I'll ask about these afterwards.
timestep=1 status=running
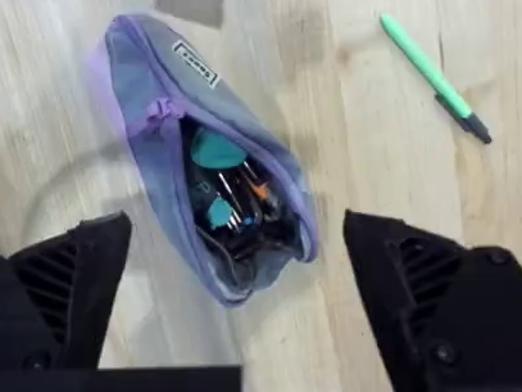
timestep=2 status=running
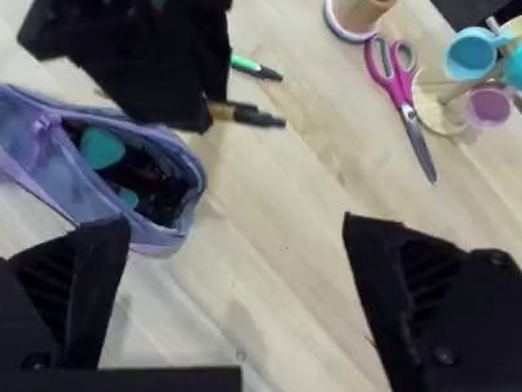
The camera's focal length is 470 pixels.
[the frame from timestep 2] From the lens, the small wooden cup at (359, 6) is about 58 centimeters away.
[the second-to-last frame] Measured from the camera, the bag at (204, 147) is 34 centimeters away.
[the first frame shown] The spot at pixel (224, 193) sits 36 centimeters from the camera.
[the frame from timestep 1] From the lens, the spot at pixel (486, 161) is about 43 centimeters away.
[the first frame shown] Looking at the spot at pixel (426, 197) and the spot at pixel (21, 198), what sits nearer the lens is the spot at pixel (21, 198).
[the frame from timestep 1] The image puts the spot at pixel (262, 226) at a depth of 37 centimeters.
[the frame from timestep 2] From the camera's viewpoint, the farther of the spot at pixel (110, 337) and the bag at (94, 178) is the spot at pixel (110, 337).
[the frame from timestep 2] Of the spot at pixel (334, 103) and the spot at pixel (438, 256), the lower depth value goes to the spot at pixel (438, 256).
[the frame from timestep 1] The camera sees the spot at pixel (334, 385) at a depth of 45 centimeters.
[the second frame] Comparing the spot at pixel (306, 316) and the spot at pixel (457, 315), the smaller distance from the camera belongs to the spot at pixel (457, 315).
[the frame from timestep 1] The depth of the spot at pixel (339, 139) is 40 centimeters.
